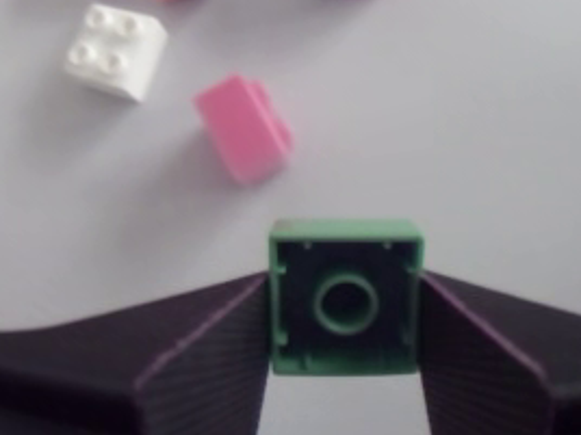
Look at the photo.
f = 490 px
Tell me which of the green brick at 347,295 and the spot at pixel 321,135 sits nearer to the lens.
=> green brick at 347,295
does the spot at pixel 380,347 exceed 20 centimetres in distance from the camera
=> no
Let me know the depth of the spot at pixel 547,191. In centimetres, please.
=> 18.0
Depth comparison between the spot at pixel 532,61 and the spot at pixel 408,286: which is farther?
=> spot at pixel 532,61
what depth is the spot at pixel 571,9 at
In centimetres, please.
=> 18.4
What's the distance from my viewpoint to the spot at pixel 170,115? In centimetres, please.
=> 19.3
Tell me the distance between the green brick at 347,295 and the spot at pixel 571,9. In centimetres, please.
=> 18.1
